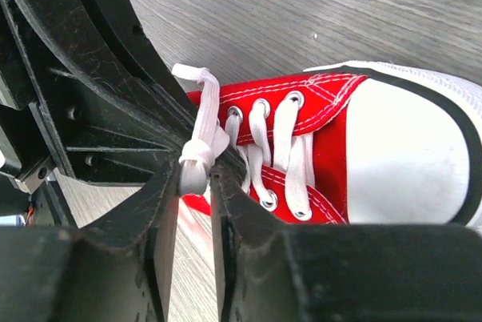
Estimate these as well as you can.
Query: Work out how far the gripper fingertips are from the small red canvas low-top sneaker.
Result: About 7.1 centimeters.
